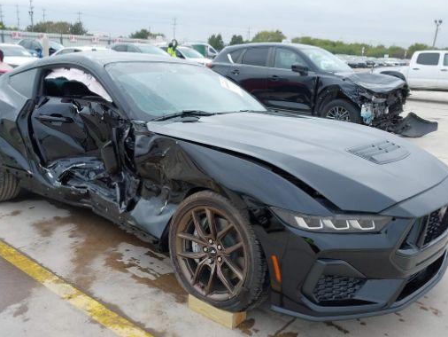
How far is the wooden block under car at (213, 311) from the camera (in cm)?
255.5
